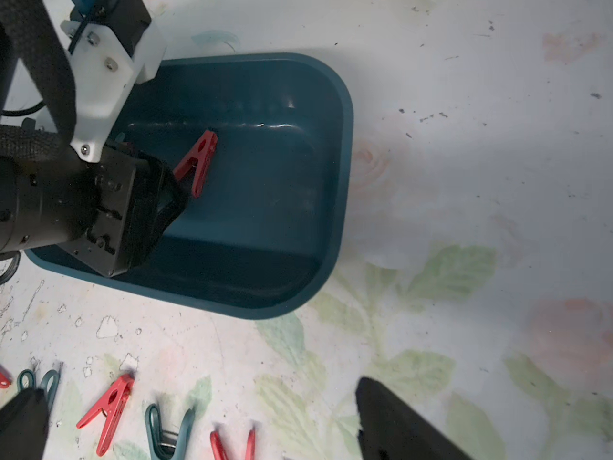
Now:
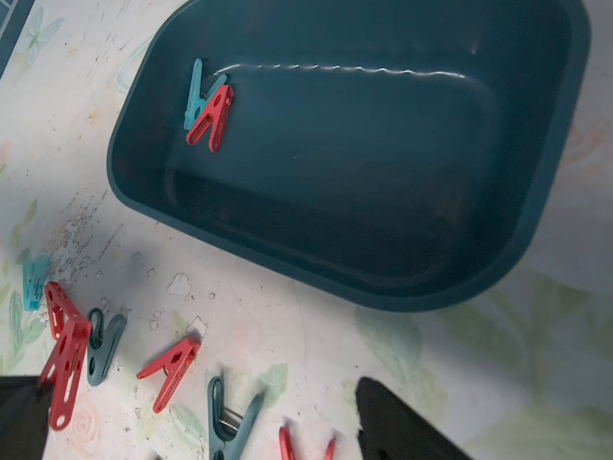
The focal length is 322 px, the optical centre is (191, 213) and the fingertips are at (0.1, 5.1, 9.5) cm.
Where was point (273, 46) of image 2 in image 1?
[158, 107]
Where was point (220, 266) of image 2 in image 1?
[142, 302]
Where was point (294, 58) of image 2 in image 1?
[176, 117]
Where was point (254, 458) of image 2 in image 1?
out of view
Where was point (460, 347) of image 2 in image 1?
[328, 328]
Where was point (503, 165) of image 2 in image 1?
[331, 188]
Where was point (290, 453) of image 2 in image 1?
[221, 452]
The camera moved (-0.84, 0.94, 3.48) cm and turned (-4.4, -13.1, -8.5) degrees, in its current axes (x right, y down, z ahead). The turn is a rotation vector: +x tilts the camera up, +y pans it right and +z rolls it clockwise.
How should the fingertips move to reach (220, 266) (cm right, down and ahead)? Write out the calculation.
In image 1: (142, 302)
Lens distortion: small, but non-square pixels can throw off triangulation
Depth by eye ≈ 25.2 cm
Right of the camera ≈ 2.2 cm
Down from the camera ≈ 3.9 cm
From the fingertips = (right, down, depth) − fingertips = (2.2, 3.9, 25.2) − (0.1, 5.1, 9.5) = (2.1, -1.2, 15.7) cm
If I closed now, would that point be between the fingertips? no
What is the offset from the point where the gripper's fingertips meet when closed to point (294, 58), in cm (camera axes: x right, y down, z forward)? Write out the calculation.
In image 1: (176, 117)
Lens distortion: small, but non-square pixels can throw off triangulation
Depth by eye ≈ 26.0 cm
Right of the camera ≈ 8.3 cm
Down from the camera ≈ -11.6 cm
From the fingertips = (right, down, depth) − fingertips = (8.3, -11.6, 26.0) − (0.1, 5.1, 9.5) = (8.2, -16.7, 16.5) cm
If I closed now, would that point be between the fingertips? no
